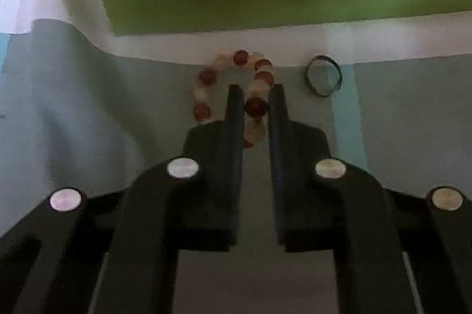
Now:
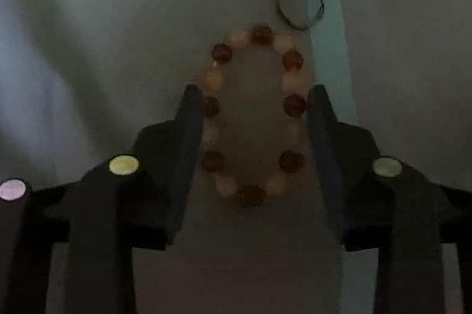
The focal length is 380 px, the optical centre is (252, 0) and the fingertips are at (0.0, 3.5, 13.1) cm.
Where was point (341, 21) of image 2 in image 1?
[355, 90]
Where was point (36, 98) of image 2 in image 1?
[106, 153]
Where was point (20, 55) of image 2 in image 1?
[91, 116]
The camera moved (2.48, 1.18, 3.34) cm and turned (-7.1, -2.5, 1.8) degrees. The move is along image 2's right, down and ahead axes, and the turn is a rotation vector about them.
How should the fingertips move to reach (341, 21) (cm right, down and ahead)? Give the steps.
In image 1: (355, 90)
Lens distortion: too large to triangulate
Depth ≈ 15.2 cm
Right of the camera = (x - centre x) · depth / focal length = (341 - 252) · 15.2 / 380 = 3.6 cm
Down from the camera = (y - centre y) · depth / focal length = (21 - 0) · 15.2 / 380 = 0.8 cm
Offset = (right, down, depth) - fingertips = (3.6, 0.8, 15.2) - (0.0, 3.5, 13.1) = (3.6, -2.7, 2.1) cm
Between the fingers? no
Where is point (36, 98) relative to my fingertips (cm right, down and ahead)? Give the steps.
In image 1: (106, 153)
Lens distortion: too large to triangulate
Depth ≈ 11.8 cm
Right of the camera ≈ -7.9 cm
Down from the camera ≈ 3.5 cm
Offset = (right, down, depth) - fingertips = (-7.9, 3.5, 11.8) - (0.0, 3.5, 13.1) = (-7.9, 0.0, -1.3) cm
Between the fingers? no
